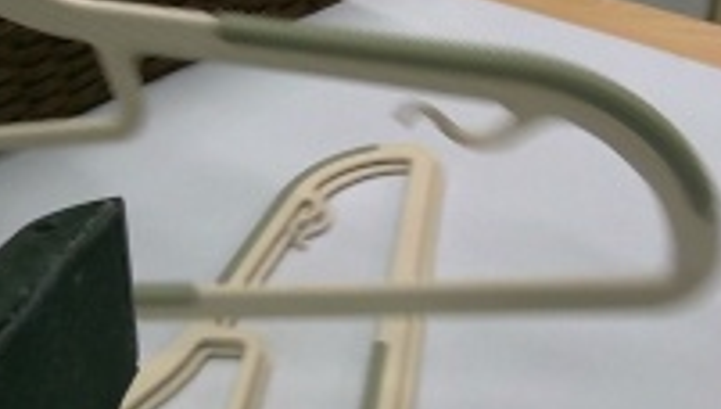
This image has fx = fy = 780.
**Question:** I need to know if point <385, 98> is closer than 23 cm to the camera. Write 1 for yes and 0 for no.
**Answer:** 0

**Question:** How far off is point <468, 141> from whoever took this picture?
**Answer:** I'd say 39.5 cm.

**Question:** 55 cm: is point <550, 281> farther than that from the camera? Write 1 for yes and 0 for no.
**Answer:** 0

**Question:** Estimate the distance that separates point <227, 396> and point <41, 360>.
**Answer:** 23.0 cm

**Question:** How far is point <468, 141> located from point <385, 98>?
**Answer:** Close to 8.2 cm.

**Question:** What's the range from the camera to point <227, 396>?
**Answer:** Approximately 29.6 cm.

